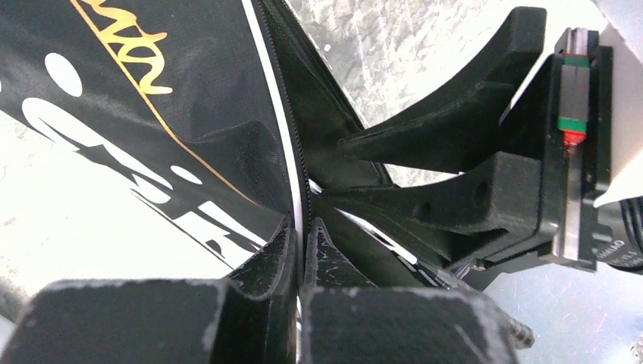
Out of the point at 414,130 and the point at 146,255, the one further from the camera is the point at 146,255.
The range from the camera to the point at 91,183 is 28.0 centimeters.
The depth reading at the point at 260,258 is 9.4 centimeters.
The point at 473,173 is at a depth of 10.8 centimeters.
